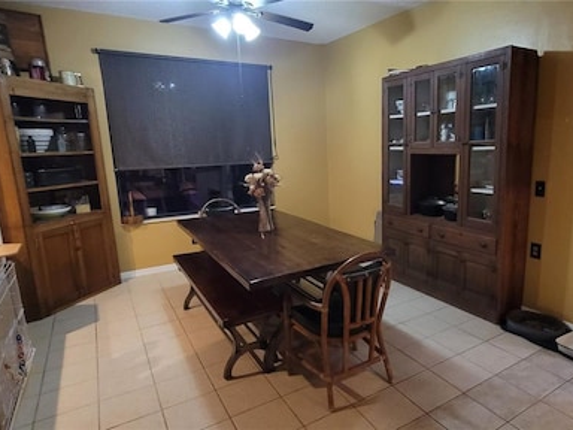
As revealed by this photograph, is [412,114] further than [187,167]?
No

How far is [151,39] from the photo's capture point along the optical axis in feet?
13.6

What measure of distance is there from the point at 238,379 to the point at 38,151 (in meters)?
2.64

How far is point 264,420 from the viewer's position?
2056 mm

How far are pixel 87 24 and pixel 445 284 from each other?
13.0 feet

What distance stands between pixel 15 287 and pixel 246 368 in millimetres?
1595

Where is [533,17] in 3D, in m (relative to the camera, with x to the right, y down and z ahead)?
(1.73, -1.39, 2.49)

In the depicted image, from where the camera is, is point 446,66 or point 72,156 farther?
point 72,156

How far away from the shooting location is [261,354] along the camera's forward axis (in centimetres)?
269

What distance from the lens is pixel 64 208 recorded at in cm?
382

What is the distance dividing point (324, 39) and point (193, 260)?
2.99m

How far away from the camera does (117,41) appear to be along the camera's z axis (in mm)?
4025

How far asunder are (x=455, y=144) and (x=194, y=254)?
7.87 feet

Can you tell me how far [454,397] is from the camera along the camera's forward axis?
2025mm

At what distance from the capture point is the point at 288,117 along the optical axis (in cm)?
484

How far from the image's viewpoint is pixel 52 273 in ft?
12.1

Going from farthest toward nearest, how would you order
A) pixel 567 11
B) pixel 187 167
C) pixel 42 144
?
pixel 187 167 → pixel 42 144 → pixel 567 11

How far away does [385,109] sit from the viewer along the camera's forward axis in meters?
3.58

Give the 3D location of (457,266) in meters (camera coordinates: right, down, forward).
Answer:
(1.41, 0.42, 3.01)

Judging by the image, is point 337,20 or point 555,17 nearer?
point 555,17

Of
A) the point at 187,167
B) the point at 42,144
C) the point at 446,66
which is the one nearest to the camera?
the point at 446,66

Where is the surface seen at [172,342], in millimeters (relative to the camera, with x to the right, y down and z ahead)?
(-792, 920, 2987)

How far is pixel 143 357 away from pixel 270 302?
1014 mm
